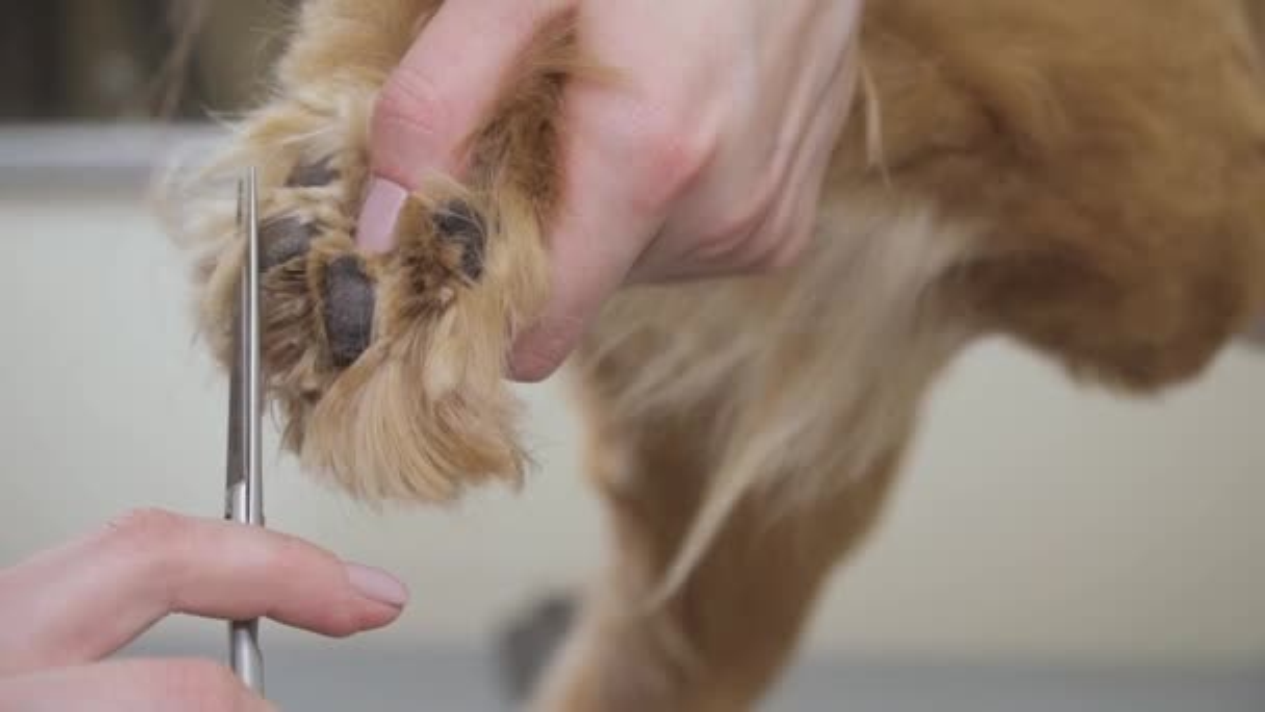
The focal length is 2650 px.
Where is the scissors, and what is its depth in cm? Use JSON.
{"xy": [246, 423], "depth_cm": 59.0}
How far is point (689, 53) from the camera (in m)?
0.62
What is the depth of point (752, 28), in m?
0.65
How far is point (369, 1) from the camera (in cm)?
69.7
